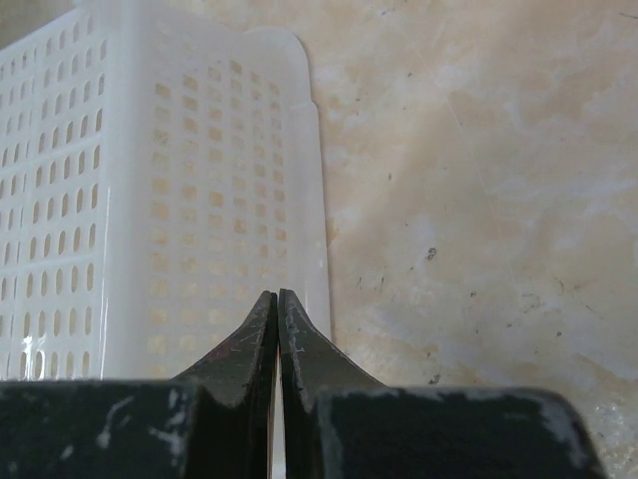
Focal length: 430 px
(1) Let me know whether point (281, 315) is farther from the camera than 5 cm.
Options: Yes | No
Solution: Yes
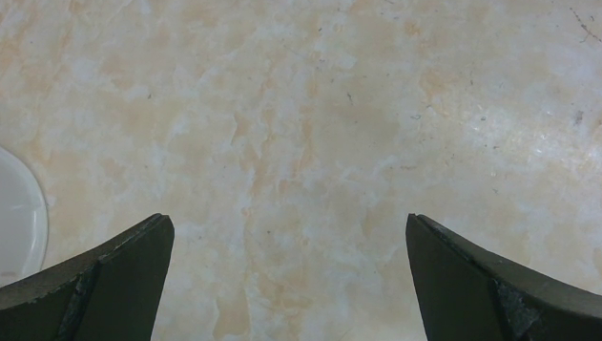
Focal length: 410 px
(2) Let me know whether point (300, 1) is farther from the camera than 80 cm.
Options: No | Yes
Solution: No
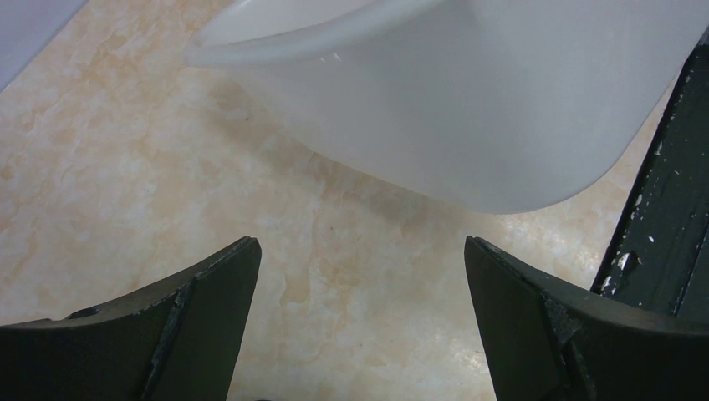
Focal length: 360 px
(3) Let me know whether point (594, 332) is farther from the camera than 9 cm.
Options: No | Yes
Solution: No
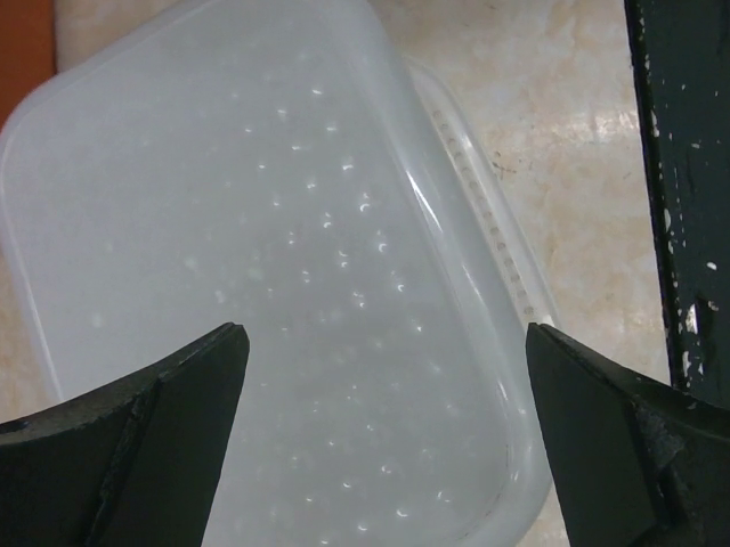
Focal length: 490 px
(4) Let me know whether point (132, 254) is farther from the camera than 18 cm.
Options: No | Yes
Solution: Yes
